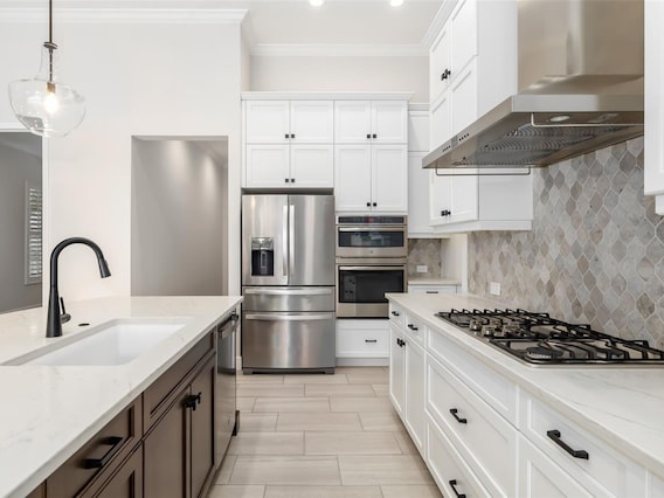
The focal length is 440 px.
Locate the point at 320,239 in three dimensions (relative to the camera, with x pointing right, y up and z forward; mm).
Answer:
(-103, 94, 4185)

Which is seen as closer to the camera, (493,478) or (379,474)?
(493,478)

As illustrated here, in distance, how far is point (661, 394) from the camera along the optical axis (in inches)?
41.2

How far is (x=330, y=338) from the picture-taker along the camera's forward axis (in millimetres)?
4217

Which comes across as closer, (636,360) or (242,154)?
(636,360)

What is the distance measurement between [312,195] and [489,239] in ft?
5.87

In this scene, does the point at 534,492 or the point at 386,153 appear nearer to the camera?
the point at 534,492

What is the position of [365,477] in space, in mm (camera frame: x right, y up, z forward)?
(180, -1223, 2335)

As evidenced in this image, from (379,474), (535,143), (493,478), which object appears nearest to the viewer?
(493,478)

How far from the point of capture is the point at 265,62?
4896mm

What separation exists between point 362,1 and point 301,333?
309cm

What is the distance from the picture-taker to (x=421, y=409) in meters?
2.34

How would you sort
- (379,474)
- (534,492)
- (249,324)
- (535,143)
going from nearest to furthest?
(534,492)
(535,143)
(379,474)
(249,324)

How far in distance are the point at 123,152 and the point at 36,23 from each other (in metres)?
1.43

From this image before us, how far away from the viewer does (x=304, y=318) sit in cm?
419

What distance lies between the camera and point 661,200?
108cm

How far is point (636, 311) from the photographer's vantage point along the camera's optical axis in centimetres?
160

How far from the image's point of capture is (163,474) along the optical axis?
1.42 m

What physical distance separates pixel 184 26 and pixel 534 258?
12.6 ft

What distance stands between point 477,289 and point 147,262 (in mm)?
3388

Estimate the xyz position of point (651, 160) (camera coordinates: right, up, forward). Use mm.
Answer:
(808, 223, 1082)

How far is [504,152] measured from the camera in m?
2.04

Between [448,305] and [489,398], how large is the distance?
1217mm
